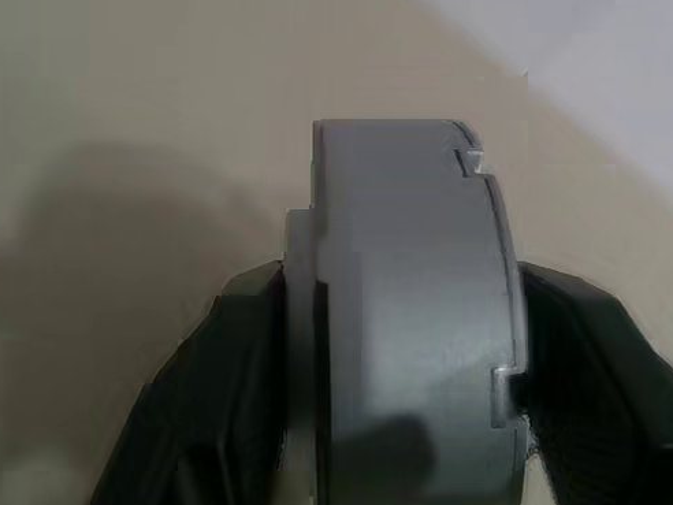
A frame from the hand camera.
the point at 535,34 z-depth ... 31.7cm.
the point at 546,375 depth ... 7.8cm.
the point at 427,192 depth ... 8.7cm.
